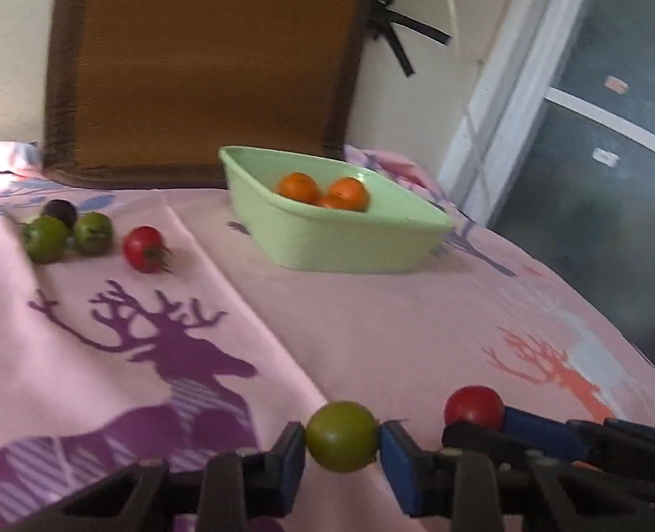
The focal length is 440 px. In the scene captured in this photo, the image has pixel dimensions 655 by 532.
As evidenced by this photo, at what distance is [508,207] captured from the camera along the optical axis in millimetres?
697

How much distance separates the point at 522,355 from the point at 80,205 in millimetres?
378

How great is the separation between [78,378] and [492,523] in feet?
0.556

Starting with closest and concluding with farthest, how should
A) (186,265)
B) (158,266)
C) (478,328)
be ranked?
(158,266)
(186,265)
(478,328)

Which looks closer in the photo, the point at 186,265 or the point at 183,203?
the point at 186,265

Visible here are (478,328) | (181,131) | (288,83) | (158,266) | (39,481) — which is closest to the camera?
(39,481)

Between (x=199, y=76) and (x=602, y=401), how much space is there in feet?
1.688

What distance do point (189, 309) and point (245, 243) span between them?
0.353 feet

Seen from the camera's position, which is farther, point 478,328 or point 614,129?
point 614,129

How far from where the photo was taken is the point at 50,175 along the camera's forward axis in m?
0.375

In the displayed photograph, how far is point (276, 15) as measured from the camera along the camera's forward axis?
18.06 inches

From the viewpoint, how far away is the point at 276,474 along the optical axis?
0.337 feet

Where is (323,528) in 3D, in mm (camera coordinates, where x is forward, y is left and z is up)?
(143, 2, -97)

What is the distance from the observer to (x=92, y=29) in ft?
1.196

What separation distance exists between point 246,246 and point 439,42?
19.97 inches

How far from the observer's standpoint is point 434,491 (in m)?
0.095

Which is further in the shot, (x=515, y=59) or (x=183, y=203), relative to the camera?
(x=515, y=59)

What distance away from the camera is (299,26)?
48.0cm

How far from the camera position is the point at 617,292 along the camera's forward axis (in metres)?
0.547

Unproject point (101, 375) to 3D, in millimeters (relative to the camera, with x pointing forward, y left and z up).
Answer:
(168, 99, -44)

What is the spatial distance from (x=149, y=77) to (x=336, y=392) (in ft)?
1.319

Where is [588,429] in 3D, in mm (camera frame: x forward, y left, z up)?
(164, -120, -71)

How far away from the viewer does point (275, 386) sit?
202mm
